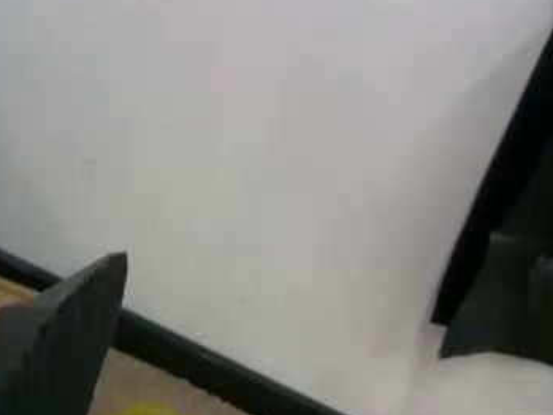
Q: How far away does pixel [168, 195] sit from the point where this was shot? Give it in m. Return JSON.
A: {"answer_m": 0.556}
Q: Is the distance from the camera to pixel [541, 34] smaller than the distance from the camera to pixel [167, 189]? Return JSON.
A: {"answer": true}
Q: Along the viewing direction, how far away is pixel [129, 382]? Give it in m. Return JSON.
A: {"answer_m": 0.620}
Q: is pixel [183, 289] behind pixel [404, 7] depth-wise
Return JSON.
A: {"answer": true}
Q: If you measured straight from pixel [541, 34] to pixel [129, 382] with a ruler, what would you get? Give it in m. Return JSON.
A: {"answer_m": 0.518}
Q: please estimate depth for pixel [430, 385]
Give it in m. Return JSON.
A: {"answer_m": 0.582}
